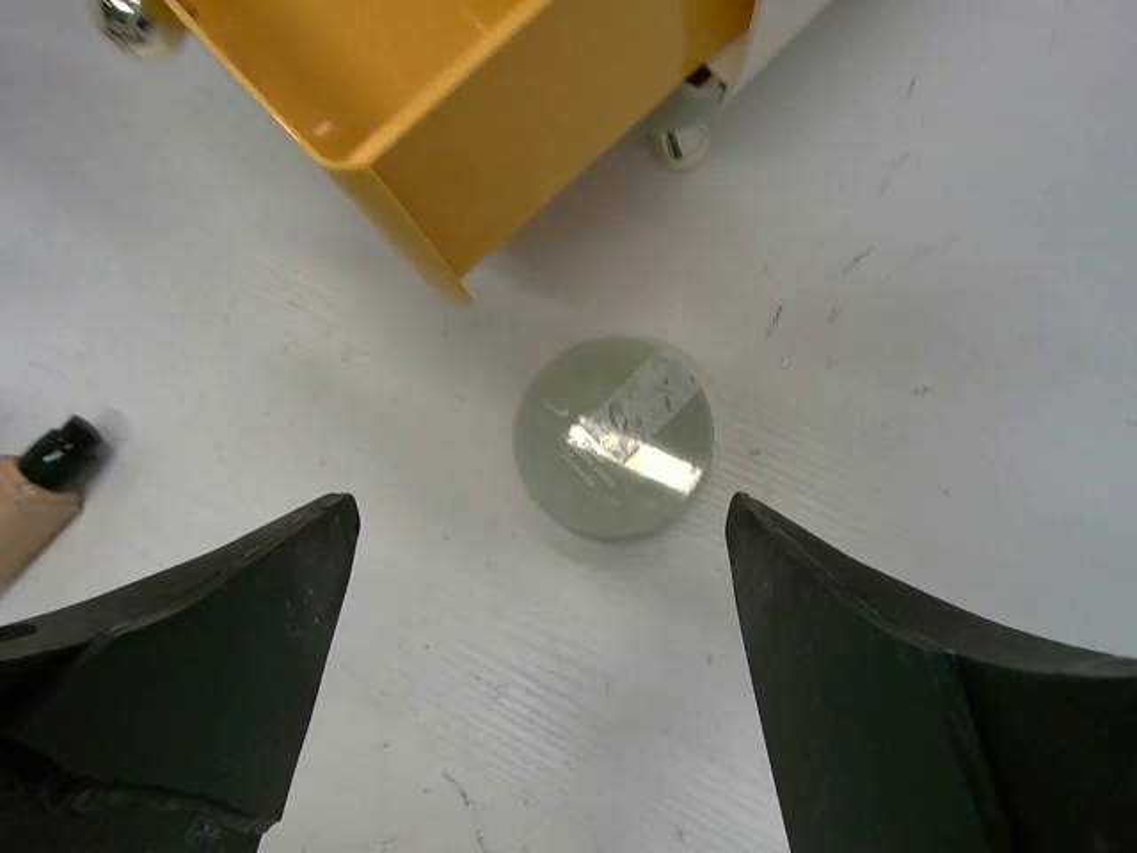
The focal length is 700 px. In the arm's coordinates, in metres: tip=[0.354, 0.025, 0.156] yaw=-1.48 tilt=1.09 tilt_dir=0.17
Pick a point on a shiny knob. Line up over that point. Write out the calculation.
Shiny knob: pixel (160, 31)
Where the gripper would land: (603, 544)
Offset right in the image ≈ -0.106 m
Offset up in the image ≈ 0.129 m
Image right, in the arm's axes = (cos(yaw), sin(yaw)) = (cos(-1.48), sin(-1.48)) = (0.091, -0.996)
Image up, in the arm's axes = (-sin(yaw), cos(yaw)) = (0.996, 0.091)
Move = offset right · image right + offset up · image up = -0.106 · (0.091, -0.996) + 0.129 · (0.996, 0.091) = (0.119, 0.117) m
Target = tip + move = (0.354, 0.025) + (0.119, 0.117) = (0.473, 0.142) m
Distance to move = √(0.119² + 0.117²) = 0.167 m
Lined up already (within 0.02 m)? 0.167 ≥ 0.02, so no
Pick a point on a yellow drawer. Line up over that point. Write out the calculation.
Yellow drawer: pixel (452, 114)
Where the gripper would land: (603, 544)
Offset right in the image ≈ -0.014 m
Offset up in the image ≈ 0.076 m
Image right, in the arm's axes = (cos(yaw), sin(yaw)) = (cos(-1.48), sin(-1.48)) = (0.091, -0.996)
Image up, in the arm's axes = (-sin(yaw), cos(yaw)) = (0.996, 0.091)
Move = offset right · image right + offset up · image up = -0.014 · (0.091, -0.996) + 0.076 · (0.996, 0.091) = (0.074, 0.021) m
Target = tip + move = (0.354, 0.025) + (0.074, 0.021) = (0.428, 0.046) m
Distance to move = √(0.074² + 0.021²) = 0.077 m
Lined up already (within 0.02 m)? 0.077 ≥ 0.02, so no
